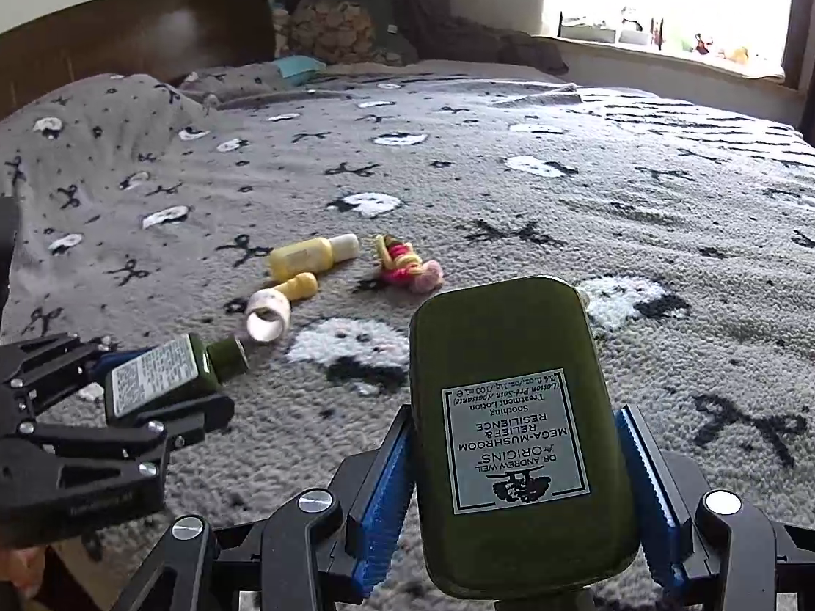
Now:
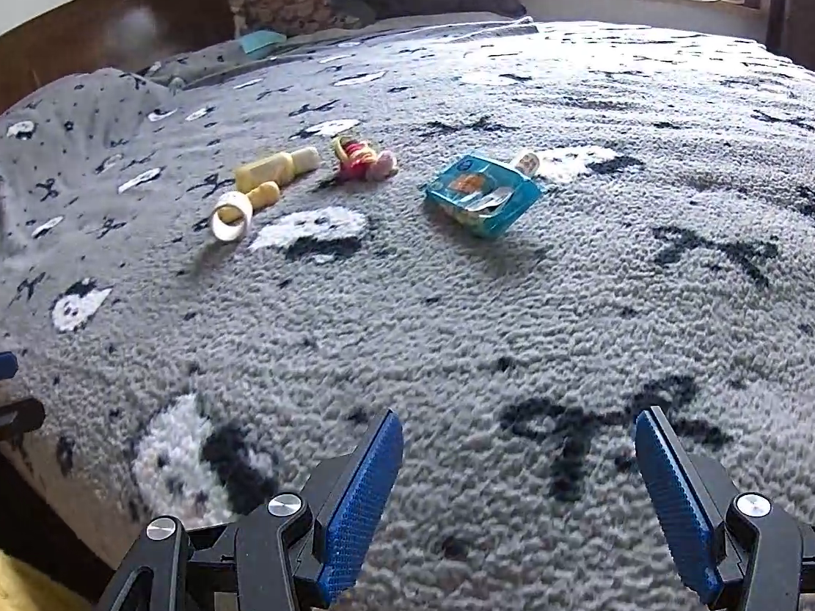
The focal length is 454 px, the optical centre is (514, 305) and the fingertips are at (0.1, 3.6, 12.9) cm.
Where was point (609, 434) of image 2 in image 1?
out of view
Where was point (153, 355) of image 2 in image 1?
[189, 469]
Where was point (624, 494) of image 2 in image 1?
out of view
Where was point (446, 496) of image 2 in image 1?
out of view
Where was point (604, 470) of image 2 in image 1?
out of view
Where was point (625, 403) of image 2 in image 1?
[655, 596]
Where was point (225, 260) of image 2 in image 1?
[261, 368]
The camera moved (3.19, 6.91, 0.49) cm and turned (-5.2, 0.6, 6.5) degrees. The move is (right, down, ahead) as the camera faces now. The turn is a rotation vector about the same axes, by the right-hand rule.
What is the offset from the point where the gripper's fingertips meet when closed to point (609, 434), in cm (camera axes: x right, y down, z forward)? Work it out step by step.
Same point in image 1: out of view, so can't triangulate
Estimated depth ≈ 16.3 cm
Right of the camera ≈ 3.6 cm
Down from the camera ≈ 4.9 cm
From the fingertips = (right, down, depth) - fingertips = (3.6, 4.9, 16.3) - (0.1, 3.6, 12.9) = (3.5, 1.3, 3.4) cm
Would the fingertips close on that exact spot? no
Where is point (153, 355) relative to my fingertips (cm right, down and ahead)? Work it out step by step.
Same point in image 1: (189, 469)
Lens distortion: too large to triangulate
Estimated depth ≈ 20.4 cm
Right of the camera ≈ -21.4 cm
Down from the camera ≈ 3.0 cm
From the fingertips = (right, down, depth) - fingertips = (-21.4, 3.0, 20.4) - (0.1, 3.6, 12.9) = (-21.5, -0.6, 7.5) cm
Would the fingertips close on that exact spot? no
